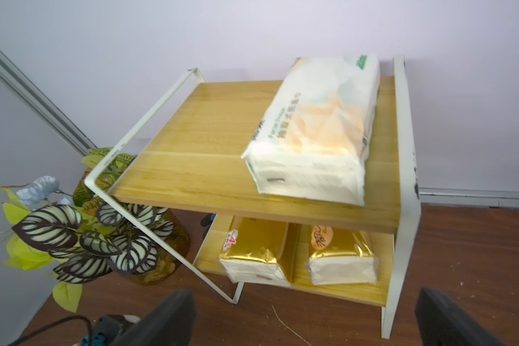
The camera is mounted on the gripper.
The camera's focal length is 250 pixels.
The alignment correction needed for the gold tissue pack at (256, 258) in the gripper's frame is 5 centimetres to the left and 13 centimetres down.
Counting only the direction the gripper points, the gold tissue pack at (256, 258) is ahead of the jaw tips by 14 centimetres.
